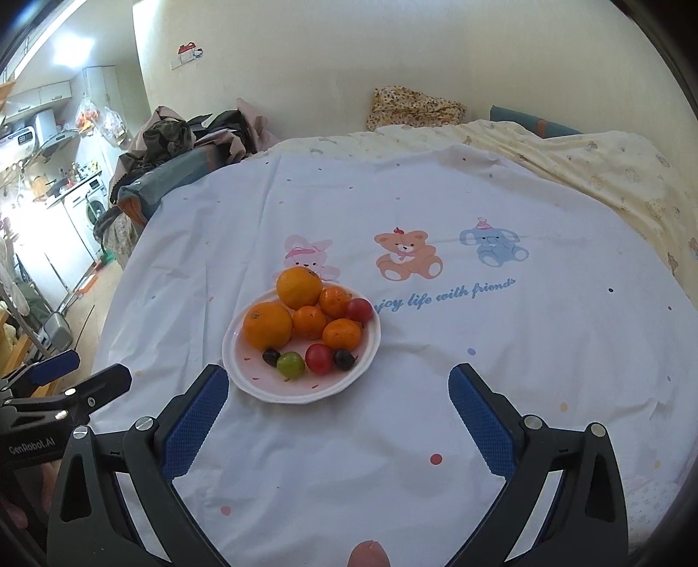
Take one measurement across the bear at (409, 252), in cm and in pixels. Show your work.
Physical size ≈ 8.9 cm
Edge pixels: (382, 255), (436, 251)
Size in the image = √((436 - 382)² + (255 - 251)²) = 54 px
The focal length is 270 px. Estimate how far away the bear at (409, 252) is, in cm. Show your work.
Depth = focal length × physical size / size in the image = 270 × 8.9 / 54 = 44.5 cm
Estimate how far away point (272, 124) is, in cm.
132.1
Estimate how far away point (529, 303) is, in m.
0.302
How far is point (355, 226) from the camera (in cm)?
50.4
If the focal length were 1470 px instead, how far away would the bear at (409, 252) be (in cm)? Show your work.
Depth = focal length × physical size / size in the image = 1470 × 8.9 / 54 = 242.3 cm
